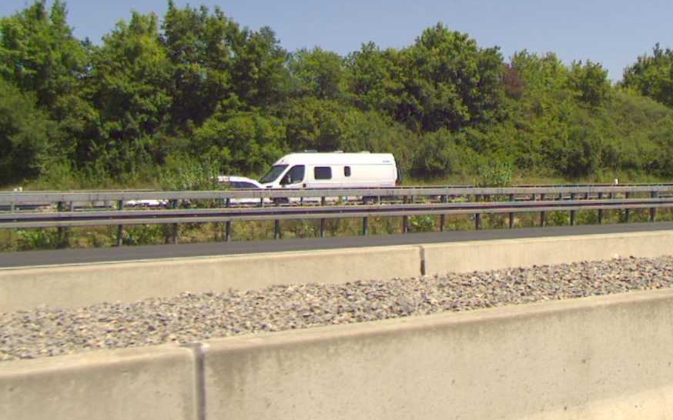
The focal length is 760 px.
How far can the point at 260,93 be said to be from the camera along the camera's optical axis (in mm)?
53786

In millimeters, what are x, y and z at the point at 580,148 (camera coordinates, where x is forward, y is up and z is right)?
(57945, 4541, 18997)

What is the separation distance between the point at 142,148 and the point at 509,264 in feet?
146

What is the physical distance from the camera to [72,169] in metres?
47.2

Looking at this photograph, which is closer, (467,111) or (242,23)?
(242,23)

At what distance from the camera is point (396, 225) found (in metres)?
21.9

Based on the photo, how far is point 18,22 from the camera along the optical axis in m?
48.9

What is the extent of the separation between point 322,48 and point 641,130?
27441 mm

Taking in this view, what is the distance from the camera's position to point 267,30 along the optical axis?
180ft

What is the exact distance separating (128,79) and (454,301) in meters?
46.5

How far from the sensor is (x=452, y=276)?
18.2ft

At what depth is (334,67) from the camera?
54956 mm

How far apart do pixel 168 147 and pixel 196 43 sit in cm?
753

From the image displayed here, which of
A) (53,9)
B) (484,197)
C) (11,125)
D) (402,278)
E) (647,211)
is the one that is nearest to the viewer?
(402,278)

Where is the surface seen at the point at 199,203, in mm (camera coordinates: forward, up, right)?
(18458, 169, -3301)

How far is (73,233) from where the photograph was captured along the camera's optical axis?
1904 centimetres

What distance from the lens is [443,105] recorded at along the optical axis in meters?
57.5

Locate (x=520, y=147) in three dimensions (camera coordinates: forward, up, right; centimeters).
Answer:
(5769, 466, 1417)

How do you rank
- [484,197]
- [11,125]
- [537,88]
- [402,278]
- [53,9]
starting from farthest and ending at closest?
[537,88] > [53,9] > [11,125] > [484,197] > [402,278]

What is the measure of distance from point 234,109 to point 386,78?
1255cm

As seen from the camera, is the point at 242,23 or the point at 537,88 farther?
the point at 537,88

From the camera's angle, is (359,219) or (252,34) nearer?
(359,219)

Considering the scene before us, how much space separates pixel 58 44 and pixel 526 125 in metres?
35.6
